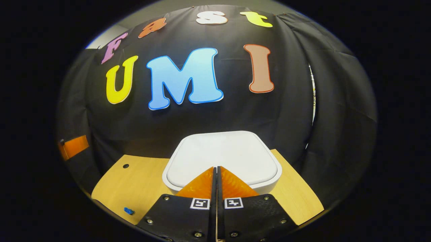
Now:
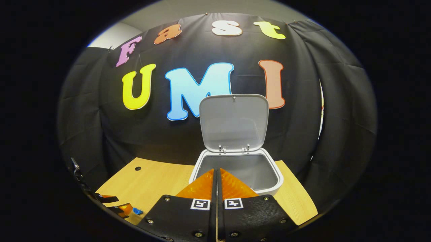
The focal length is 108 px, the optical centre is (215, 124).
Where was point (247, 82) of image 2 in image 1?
[232, 65]
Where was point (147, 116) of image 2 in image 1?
[130, 109]
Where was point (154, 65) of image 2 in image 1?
[136, 56]
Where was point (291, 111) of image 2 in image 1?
[281, 95]
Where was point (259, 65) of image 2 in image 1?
[244, 48]
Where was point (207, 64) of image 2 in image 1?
[189, 50]
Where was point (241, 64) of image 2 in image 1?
[225, 49]
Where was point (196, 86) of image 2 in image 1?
[178, 72]
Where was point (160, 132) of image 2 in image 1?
[143, 124]
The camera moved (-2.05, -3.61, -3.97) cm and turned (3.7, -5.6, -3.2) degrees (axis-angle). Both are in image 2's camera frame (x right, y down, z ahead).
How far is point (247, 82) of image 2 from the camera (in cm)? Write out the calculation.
In image 1: (232, 65)
Lens distortion: too large to triangulate
Depth by eye ≈ 44.4 cm
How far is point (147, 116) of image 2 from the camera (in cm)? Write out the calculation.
In image 1: (130, 109)
Lens distortion: too large to triangulate
Depth by eye ≈ 53.1 cm
